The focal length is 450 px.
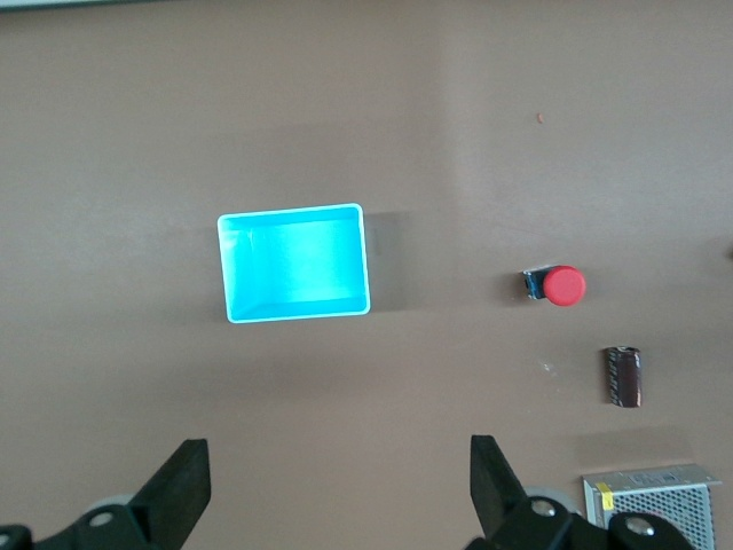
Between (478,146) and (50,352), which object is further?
(50,352)

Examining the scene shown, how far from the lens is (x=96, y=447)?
538mm

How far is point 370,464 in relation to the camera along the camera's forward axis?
521 mm

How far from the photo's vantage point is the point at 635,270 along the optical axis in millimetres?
488

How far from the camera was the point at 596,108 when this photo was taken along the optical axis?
1.561 ft

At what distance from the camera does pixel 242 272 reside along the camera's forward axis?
1.563ft

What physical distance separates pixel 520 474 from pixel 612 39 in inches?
19.37

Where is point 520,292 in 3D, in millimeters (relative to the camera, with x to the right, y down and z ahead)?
(168, 14, 496)

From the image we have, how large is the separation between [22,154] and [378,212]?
422mm

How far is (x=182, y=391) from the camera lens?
0.526 meters

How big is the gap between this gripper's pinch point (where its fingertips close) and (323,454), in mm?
389

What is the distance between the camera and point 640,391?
478 millimetres

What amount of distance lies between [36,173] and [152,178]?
0.464 feet

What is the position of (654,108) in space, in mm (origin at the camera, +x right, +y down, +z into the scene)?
(306, -185, 473)

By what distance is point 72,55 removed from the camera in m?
0.502

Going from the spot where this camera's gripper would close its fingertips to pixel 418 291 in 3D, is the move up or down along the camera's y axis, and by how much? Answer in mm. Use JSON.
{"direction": "up", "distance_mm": 49}

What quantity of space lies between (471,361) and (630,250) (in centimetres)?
21.4

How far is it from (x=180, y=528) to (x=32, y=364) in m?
0.540

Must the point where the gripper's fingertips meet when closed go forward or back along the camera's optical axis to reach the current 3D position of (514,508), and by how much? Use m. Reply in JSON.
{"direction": "back", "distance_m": 0.055}

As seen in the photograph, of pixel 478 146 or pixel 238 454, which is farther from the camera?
pixel 238 454

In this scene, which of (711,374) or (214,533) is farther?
(214,533)

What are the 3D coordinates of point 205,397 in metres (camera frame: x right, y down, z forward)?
(-0.195, 0.139, 0.525)

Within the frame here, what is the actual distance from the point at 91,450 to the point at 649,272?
0.689 m

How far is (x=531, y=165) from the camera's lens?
0.484 meters

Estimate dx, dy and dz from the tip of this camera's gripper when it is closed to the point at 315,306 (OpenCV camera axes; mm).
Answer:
(-49, -33, 320)
